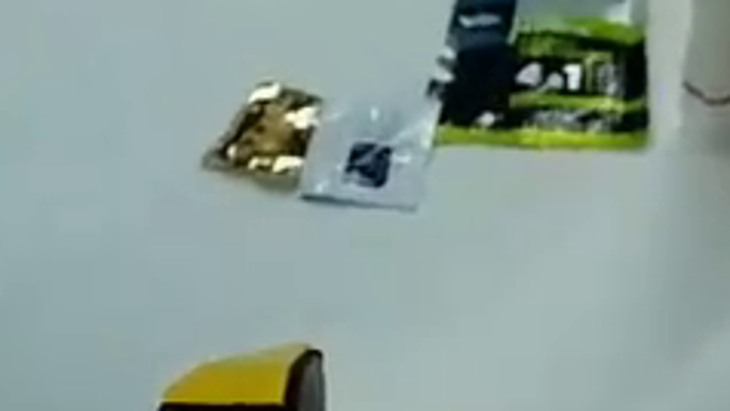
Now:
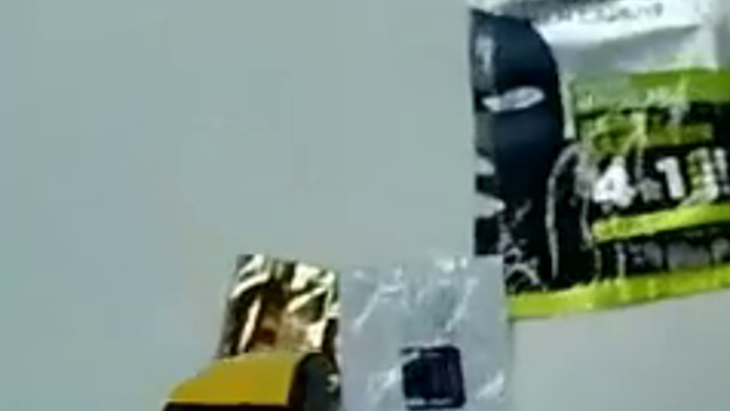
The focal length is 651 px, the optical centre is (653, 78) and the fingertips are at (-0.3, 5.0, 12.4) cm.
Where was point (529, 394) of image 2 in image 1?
[436, 188]
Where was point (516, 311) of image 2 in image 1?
[441, 137]
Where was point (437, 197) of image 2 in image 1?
[405, 61]
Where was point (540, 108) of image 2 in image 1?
[496, 27]
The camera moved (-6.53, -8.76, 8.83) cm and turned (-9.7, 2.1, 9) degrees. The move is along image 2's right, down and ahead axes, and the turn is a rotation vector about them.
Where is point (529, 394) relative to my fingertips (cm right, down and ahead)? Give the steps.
In image 1: (436, 188)
Lens distortion: too large to triangulate
Estimated depth ≈ 19.7 cm
Right of the camera ≈ -4.2 cm
Down from the camera ≈ 10.6 cm
From the fingertips = (right, down, depth) − fingertips = (-4.2, 10.6, 19.7) − (-0.3, 5.0, 12.4) = (-3.9, 5.6, 7.3) cm
Between the fingers? no
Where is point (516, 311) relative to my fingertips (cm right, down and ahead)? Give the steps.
In image 1: (441, 137)
Lens distortion: large, but it has little effect on this depth
With the camera's turn undone = (441, 137) rotated by (9.7, -2.1, -9) degrees = (419, 62)
Disparity in y = 62 − 311 = -249 px
Pixels from centre = 62 − 78 = -16 px
Depth = (focal length × move down − pixels from centre × move ahead) ÷ disparity = (651 × (-8.76) − (-16) × 8.83) ÷ (-249) = (-5702.76 − (-141.28)) ÷ (-249) = -5561.48 ÷ (-249) = 22.3 cm
Right of the camera ≈ -5.0 cm
Down from the camera ≈ 8.5 cm
From the fingertips = (right, down, depth) − fingertips = (-5.0, 8.5, 22.3) − (-0.3, 5.0, 12.4) = (-4.7, 3.5, 9.9) cm
Between the fingers? no
